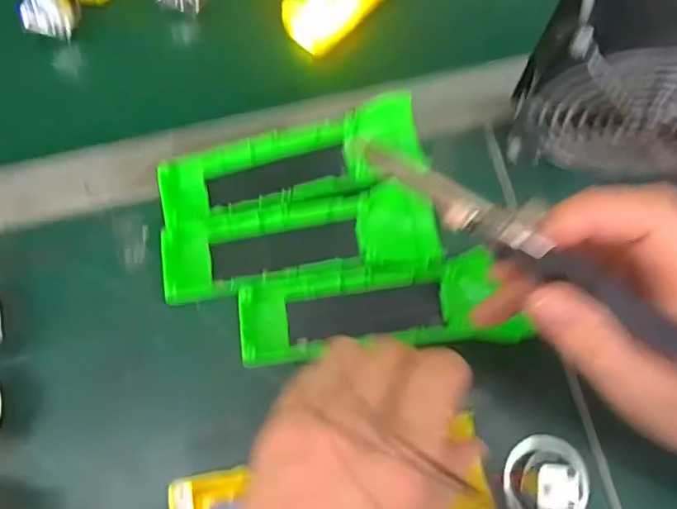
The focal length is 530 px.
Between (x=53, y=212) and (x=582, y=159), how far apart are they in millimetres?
332

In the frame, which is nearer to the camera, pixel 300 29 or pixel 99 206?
pixel 99 206

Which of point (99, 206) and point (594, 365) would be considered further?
point (99, 206)

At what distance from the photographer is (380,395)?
0.208 m

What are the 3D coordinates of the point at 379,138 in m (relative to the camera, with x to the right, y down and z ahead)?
(0.026, -0.073, 0.331)

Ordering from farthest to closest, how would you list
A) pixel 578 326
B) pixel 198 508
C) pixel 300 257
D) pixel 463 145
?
pixel 300 257
pixel 463 145
pixel 198 508
pixel 578 326

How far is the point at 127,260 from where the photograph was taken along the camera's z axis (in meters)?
0.327

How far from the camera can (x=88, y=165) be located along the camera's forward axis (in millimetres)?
344

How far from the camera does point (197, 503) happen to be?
0.276m

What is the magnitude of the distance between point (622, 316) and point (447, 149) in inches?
7.10

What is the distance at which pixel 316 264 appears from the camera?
304 millimetres

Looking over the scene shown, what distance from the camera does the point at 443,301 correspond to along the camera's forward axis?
0.998 feet

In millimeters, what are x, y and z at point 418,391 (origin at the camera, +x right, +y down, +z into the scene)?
(32, 54, 208)

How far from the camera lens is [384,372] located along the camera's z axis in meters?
0.218

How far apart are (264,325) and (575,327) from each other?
0.165 m

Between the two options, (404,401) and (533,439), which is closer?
(404,401)

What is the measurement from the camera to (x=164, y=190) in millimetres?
321

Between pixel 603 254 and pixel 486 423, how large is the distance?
16.3 centimetres

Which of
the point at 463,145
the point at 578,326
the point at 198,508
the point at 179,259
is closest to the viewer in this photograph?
the point at 578,326

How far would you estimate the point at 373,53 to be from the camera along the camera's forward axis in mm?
446

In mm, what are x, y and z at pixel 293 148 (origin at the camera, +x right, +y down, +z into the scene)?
(-28, -67, 333)

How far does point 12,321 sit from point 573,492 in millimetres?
332

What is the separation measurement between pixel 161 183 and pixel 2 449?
17.5 centimetres
